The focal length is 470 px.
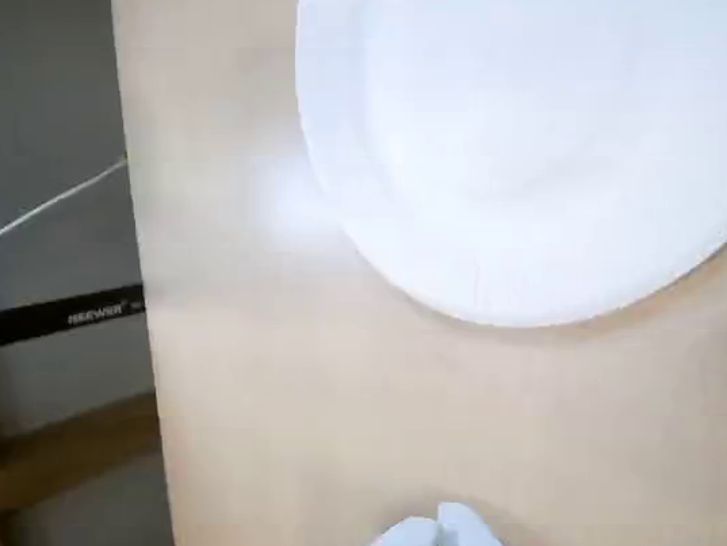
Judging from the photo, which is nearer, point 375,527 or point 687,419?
point 687,419

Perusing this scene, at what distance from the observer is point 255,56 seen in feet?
0.760

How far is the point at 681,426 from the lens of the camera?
143 millimetres

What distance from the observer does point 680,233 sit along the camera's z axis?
0.433 ft

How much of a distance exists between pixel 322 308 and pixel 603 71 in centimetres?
14.4

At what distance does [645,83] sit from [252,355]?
0.222 meters

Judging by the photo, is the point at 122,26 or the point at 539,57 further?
the point at 122,26

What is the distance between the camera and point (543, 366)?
0.166 metres

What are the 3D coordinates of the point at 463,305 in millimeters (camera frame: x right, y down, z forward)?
(36, 12, 171)

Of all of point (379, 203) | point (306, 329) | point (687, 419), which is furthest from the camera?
point (306, 329)

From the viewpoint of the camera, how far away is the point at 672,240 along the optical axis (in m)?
0.133

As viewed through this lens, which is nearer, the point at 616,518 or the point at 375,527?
the point at 616,518

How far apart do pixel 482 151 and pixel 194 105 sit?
0.576 feet

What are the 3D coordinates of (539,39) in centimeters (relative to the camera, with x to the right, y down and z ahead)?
(5.4, -7.1, 15.8)

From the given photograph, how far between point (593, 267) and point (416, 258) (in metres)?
0.061

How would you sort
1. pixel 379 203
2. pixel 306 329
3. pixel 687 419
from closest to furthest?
pixel 687 419, pixel 379 203, pixel 306 329

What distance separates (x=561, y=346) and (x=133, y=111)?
0.288 m

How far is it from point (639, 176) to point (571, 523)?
11.8 centimetres

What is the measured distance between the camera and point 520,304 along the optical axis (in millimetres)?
158

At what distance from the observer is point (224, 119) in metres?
0.255

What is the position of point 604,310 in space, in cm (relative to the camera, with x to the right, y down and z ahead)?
(6.9, 1.1, 14.2)

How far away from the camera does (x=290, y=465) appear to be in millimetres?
270

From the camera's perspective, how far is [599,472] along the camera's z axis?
0.160 m
